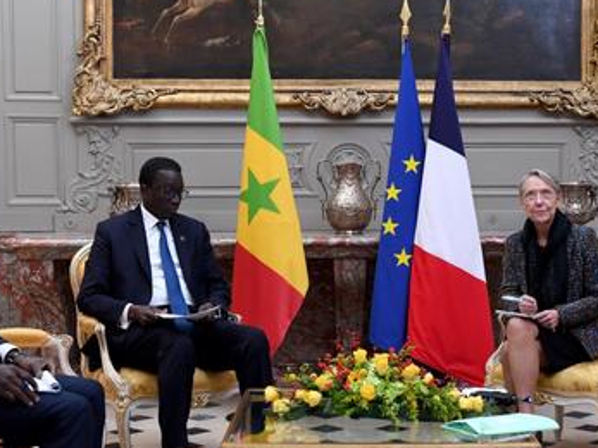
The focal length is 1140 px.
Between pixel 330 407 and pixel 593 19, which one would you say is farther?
pixel 593 19

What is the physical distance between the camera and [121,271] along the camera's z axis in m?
5.35

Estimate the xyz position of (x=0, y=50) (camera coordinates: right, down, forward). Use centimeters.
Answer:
(-192, -112, 747)

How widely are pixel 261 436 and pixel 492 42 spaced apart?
14.1ft

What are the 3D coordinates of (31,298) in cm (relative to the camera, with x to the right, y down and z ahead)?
(-164, 46, 710)

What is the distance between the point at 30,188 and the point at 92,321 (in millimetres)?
2406

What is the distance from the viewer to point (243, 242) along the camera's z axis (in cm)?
612

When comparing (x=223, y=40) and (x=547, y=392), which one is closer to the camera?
(x=547, y=392)

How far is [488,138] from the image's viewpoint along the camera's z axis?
754 cm

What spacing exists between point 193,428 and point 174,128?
7.26 ft

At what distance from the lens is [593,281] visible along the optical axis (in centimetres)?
520

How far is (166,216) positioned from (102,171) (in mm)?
2189

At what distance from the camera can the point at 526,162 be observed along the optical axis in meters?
7.54

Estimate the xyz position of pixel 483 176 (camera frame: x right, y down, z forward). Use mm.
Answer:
(1232, -317, 7559)

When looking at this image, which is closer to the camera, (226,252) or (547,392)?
(547,392)

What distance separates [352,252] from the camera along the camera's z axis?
22.7 feet

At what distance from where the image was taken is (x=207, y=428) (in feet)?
20.1

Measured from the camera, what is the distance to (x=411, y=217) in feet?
20.0

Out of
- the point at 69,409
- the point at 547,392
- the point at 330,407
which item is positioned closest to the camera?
the point at 69,409

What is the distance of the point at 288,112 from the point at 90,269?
2498mm

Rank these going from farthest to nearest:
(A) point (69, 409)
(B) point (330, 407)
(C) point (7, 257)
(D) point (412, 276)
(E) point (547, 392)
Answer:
(C) point (7, 257), (D) point (412, 276), (E) point (547, 392), (B) point (330, 407), (A) point (69, 409)

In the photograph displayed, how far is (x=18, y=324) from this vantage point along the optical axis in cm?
710

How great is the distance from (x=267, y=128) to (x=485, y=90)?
193 cm
